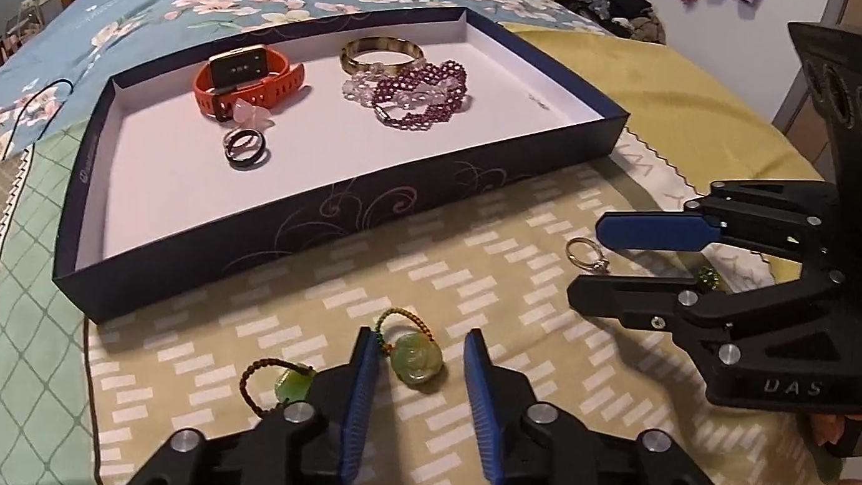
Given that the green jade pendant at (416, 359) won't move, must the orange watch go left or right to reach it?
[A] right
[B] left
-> A
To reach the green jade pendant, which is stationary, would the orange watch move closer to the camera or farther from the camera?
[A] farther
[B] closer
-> B
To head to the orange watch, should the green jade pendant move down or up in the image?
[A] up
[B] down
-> A
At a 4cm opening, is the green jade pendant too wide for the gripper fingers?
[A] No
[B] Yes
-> A
